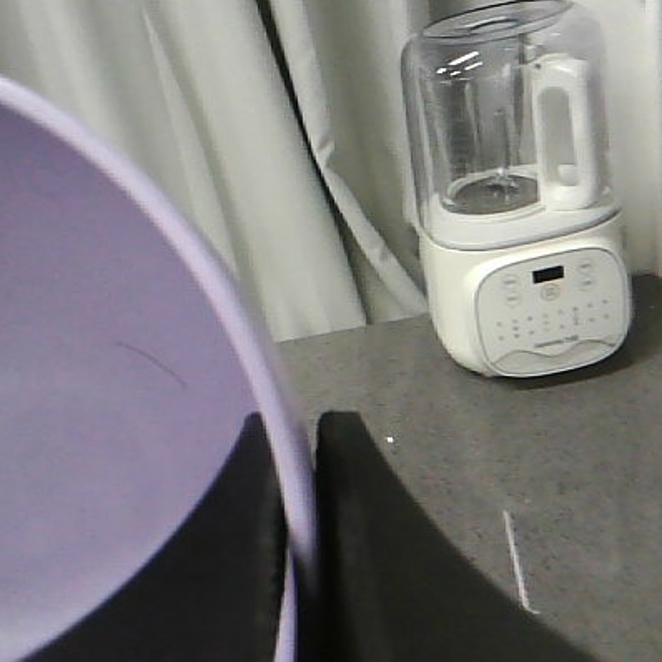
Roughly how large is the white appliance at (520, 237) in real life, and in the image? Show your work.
Actual span ≈ 38.5 cm
Opposite edges: (495, 5), (536, 375)
Span in pixels = √((536 − 495)² + (375 − 5)²) = 372 px
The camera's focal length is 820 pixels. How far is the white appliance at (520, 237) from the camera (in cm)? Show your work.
Depth = focal length × actual span ÷ span in pixels = 820 × 38.5 ÷ 372 = 84.9 cm
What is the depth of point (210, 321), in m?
0.140
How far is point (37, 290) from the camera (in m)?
0.155
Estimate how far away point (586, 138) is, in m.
0.772
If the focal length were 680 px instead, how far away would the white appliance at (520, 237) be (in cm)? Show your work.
Depth = focal length × actual span ÷ span in pixels = 680 × 38.5 ÷ 372 = 70.4 cm
